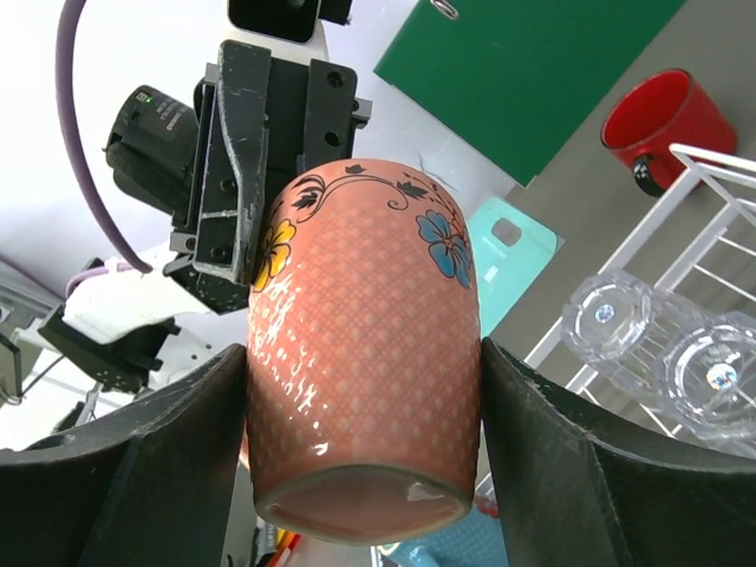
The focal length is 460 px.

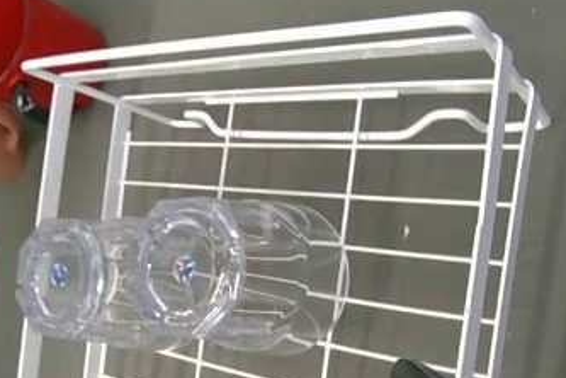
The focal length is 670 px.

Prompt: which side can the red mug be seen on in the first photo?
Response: Right.

